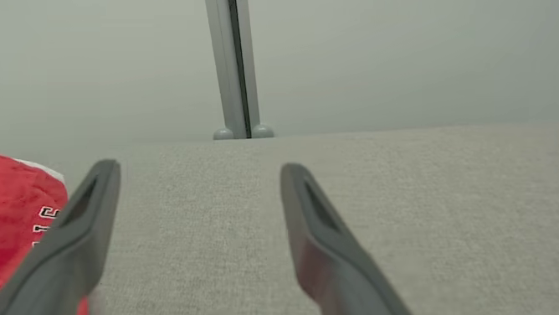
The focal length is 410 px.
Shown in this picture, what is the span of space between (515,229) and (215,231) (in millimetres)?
195

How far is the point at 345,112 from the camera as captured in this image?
709 millimetres

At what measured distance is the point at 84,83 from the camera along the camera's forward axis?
692 millimetres

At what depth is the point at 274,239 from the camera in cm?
28.3

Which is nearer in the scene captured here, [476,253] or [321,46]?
[476,253]

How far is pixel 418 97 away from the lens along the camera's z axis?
2.265ft

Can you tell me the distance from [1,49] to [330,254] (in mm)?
807

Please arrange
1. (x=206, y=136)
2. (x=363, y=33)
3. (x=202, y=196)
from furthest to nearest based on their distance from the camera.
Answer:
(x=206, y=136), (x=363, y=33), (x=202, y=196)

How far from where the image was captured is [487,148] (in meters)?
0.384

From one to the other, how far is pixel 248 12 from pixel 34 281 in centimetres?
61.9

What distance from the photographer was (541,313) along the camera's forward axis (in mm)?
232

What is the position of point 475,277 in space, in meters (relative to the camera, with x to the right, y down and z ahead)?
(0.109, 0.068, 0.252)

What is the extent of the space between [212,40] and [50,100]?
1.113ft

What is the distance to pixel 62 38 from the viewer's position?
65.2 centimetres

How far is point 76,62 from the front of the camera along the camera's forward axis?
26.50 inches

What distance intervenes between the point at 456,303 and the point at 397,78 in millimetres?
491

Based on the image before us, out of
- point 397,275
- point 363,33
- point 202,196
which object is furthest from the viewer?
point 363,33

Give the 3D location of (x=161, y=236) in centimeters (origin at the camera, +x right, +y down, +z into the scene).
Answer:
(-8.6, 5.8, 28.9)

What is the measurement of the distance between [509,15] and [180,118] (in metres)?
0.523

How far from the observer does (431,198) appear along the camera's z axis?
0.319 m

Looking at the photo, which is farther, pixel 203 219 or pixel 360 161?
pixel 360 161

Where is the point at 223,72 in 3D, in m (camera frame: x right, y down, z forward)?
(-0.095, -0.144, 0.682)

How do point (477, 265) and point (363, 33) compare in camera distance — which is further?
point (363, 33)
